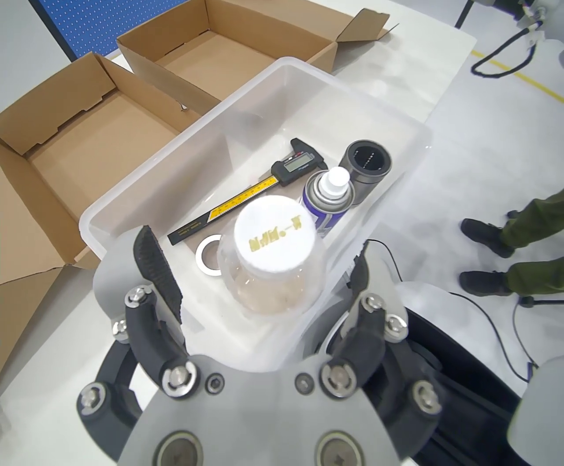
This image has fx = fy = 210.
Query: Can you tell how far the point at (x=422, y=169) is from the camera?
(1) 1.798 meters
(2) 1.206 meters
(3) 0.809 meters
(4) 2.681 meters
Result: 2
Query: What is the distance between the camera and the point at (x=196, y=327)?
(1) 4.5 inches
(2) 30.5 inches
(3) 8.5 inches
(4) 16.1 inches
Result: 3
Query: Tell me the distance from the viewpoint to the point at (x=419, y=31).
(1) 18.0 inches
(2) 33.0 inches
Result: 1
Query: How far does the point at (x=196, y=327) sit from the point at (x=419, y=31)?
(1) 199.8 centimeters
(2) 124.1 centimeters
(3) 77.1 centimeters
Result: 3
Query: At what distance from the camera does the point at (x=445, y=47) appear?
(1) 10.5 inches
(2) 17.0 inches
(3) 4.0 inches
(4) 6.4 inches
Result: 2
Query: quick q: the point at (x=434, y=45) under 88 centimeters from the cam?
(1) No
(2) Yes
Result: 2
